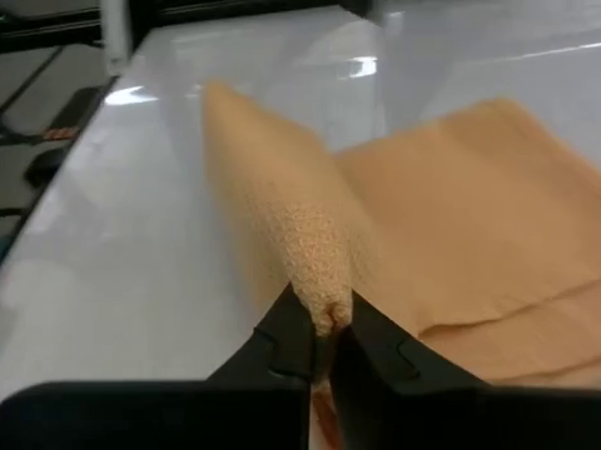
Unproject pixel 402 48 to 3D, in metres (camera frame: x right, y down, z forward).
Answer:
(0.100, -0.174, 0.402)

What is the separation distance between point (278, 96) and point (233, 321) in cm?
22.8

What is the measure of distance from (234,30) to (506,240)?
40.5cm

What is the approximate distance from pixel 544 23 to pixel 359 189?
0.958 feet

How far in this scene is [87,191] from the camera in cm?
30.8

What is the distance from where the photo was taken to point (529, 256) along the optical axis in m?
0.218

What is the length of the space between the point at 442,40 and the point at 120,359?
0.393 m

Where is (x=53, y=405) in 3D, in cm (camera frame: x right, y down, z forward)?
(-2.1, 1.6, 3.4)

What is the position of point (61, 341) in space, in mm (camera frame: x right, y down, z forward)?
(-134, 66, 220)

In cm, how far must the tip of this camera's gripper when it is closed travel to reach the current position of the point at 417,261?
12.7

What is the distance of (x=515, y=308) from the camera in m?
0.199

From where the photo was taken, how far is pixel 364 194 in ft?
0.864

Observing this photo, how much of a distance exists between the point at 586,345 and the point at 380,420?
0.554 feet

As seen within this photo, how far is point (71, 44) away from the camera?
0.554 meters

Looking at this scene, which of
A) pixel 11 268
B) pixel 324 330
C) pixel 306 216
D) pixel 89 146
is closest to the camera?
pixel 324 330

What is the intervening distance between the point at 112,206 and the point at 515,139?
290 mm

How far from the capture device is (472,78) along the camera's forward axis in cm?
35.0

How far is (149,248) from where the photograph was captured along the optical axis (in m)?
0.261

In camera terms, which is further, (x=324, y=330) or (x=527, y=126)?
(x=527, y=126)

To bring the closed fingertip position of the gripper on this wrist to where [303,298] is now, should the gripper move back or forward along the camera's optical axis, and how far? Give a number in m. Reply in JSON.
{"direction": "back", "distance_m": 0.020}

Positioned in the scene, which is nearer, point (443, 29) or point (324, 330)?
point (324, 330)

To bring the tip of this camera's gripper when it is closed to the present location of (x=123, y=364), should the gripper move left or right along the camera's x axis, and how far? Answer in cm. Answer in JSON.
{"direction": "left", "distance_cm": 9.9}

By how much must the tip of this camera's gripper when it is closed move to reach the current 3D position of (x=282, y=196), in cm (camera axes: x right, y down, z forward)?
(-1.1, -2.7, -0.1)

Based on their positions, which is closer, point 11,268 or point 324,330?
point 324,330

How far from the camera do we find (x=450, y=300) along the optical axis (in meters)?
0.203

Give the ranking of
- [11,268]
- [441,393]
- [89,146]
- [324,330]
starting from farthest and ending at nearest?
[89,146] → [11,268] → [324,330] → [441,393]

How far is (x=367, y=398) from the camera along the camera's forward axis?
2.69 inches
